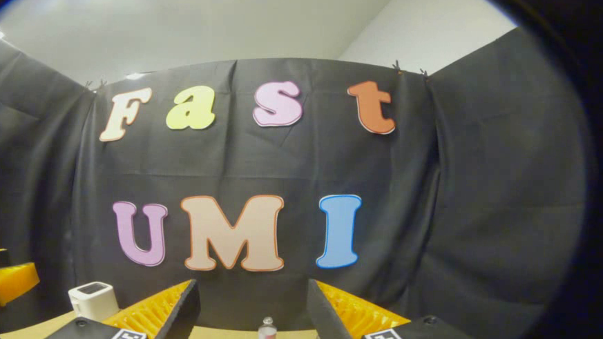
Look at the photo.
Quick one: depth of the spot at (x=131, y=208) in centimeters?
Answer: Approximately 65.7 cm
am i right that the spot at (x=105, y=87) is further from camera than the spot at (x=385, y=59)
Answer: No
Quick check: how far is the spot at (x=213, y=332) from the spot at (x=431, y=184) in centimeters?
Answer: Approximately 112.8 cm
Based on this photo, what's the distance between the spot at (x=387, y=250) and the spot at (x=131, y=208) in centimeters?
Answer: Approximately 102.4 cm
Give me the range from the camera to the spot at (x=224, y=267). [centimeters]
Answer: Approximately 68.8 cm
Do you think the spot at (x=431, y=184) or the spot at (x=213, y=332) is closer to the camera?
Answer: The spot at (x=213, y=332)
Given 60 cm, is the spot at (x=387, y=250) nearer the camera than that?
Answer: No
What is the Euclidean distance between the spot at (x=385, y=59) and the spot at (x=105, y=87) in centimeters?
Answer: Approximately 176.1 cm
